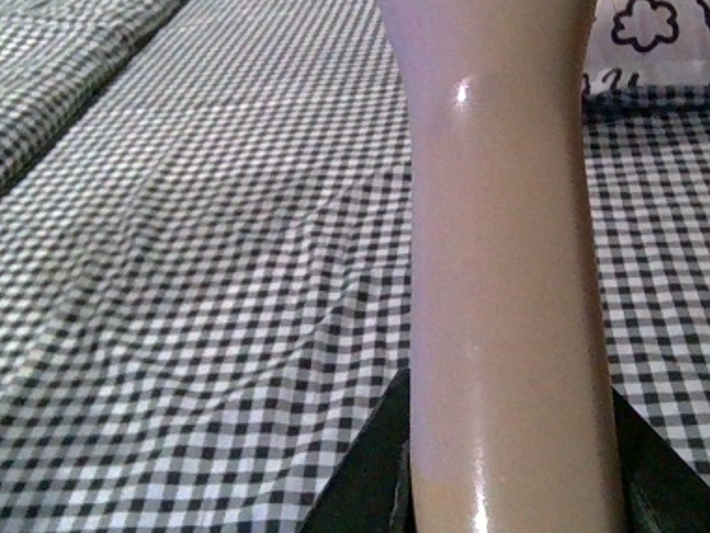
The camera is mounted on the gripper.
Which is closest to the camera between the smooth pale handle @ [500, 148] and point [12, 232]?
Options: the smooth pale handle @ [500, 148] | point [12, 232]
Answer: the smooth pale handle @ [500, 148]
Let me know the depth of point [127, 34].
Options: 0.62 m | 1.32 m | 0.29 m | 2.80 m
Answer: 1.32 m
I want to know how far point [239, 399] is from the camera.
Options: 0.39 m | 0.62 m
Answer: 0.62 m
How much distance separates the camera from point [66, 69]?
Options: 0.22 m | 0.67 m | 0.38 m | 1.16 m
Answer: 1.16 m
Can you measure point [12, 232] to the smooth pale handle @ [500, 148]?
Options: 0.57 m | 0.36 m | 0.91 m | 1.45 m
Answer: 0.91 m
